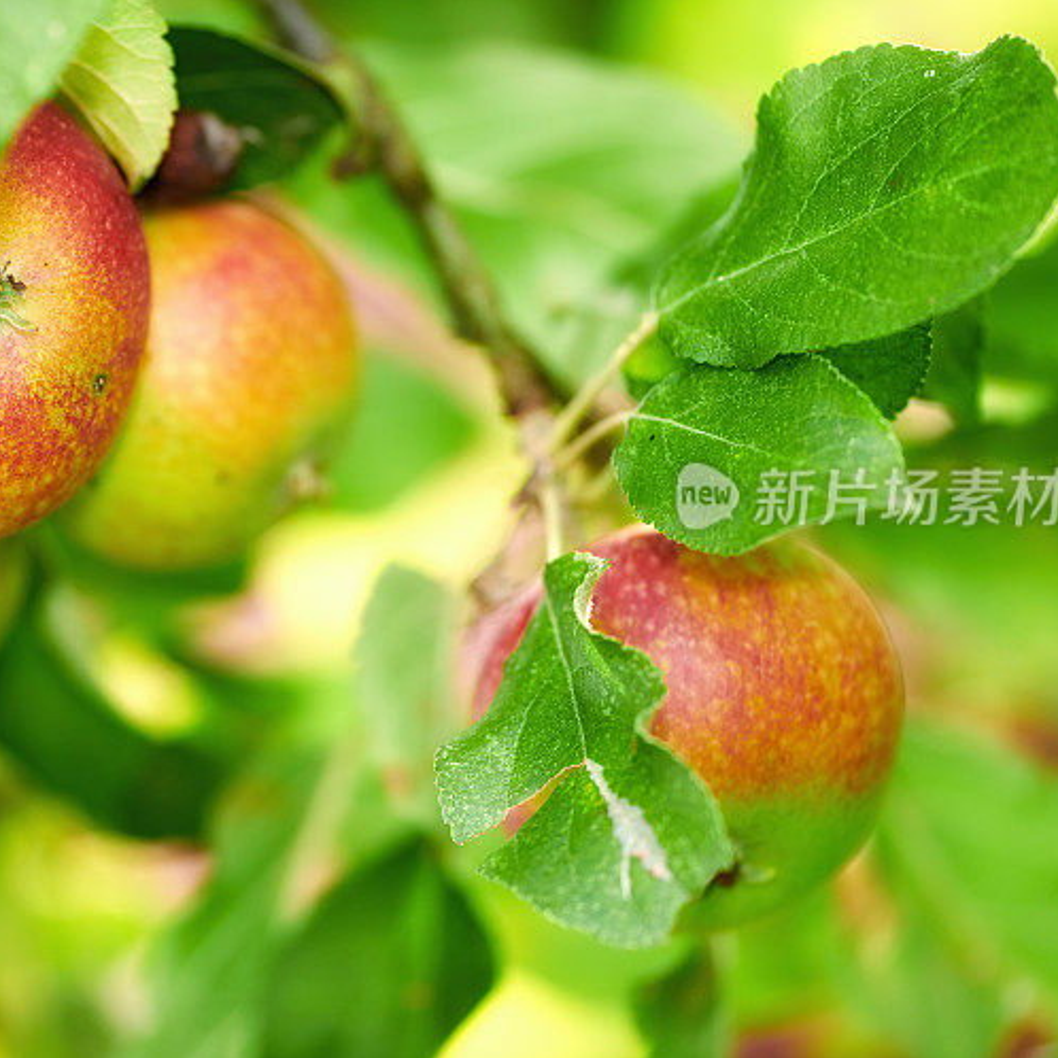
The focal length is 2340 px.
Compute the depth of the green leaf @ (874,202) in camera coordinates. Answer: around 33.6 cm
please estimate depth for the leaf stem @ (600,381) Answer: around 37.9 cm
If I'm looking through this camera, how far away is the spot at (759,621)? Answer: around 35.7 cm
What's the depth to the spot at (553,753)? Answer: around 33.3 cm
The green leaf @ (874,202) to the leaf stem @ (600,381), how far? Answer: around 6.0 cm
